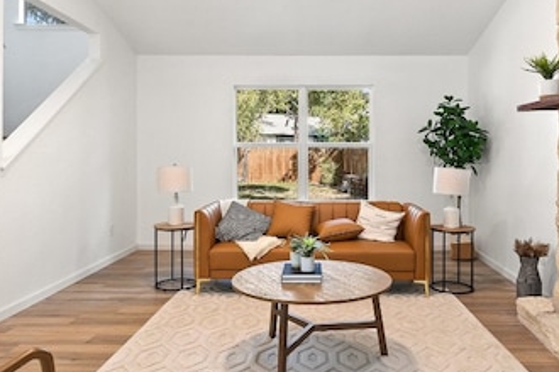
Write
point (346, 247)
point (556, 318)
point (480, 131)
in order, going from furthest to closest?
point (480, 131) → point (346, 247) → point (556, 318)

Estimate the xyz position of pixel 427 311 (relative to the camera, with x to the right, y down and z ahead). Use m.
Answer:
(1.17, 0.98, 3.86)

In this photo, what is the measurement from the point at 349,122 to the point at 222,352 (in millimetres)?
3891

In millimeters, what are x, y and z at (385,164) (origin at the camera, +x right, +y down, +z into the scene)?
(1368, -281, 6269)

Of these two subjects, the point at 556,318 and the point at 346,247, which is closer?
the point at 556,318

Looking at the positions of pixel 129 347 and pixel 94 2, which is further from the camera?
pixel 94 2

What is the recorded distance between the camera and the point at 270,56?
20.5 ft

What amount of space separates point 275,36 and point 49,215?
312 centimetres

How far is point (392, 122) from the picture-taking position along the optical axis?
6231 mm

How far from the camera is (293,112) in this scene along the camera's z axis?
21.1 feet

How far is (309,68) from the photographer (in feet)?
20.5

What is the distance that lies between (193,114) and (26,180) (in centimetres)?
263

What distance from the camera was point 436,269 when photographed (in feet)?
17.1

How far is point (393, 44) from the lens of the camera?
230 inches

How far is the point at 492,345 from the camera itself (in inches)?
125

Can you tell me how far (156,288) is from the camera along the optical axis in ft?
15.3

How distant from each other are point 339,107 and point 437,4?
6.00 ft

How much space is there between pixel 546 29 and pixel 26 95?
5881mm

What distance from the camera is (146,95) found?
6.40 metres

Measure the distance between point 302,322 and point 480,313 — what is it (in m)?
1.59

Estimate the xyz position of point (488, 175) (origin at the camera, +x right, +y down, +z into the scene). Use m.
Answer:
(2.33, -0.13, 5.39)

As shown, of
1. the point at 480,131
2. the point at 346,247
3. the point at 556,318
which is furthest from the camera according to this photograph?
the point at 480,131

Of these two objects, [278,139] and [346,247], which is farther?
[278,139]
